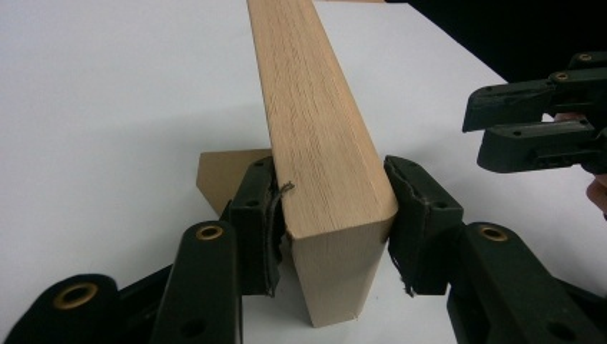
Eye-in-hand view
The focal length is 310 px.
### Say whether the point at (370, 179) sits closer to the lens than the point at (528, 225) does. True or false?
true

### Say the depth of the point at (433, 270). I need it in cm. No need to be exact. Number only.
7

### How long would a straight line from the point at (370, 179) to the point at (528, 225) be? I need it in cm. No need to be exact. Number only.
28

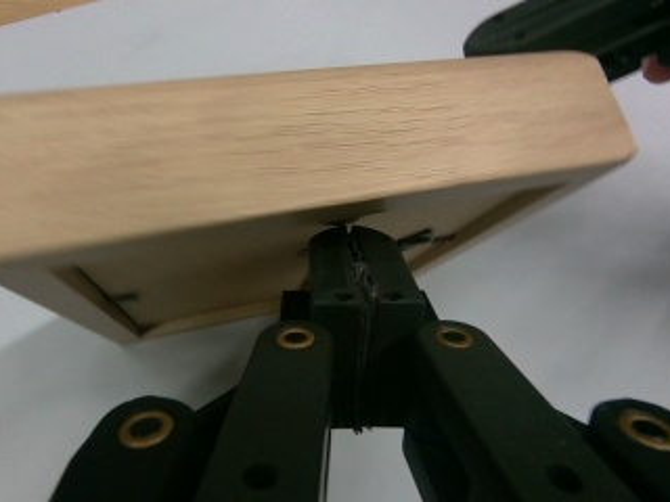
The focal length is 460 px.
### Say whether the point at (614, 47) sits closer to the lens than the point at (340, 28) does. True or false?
true

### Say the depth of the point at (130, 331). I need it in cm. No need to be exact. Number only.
15

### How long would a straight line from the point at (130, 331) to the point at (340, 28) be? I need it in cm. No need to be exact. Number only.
29

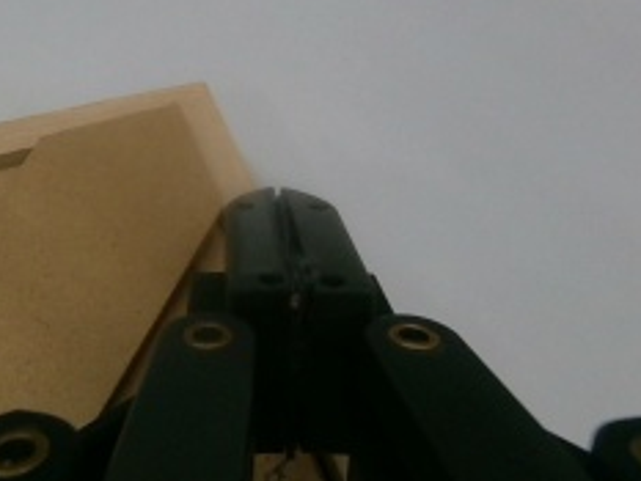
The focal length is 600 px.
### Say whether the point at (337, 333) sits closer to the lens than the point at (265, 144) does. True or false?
true

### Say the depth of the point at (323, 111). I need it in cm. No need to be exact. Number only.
18

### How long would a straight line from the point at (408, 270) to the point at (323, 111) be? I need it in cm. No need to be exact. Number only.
6

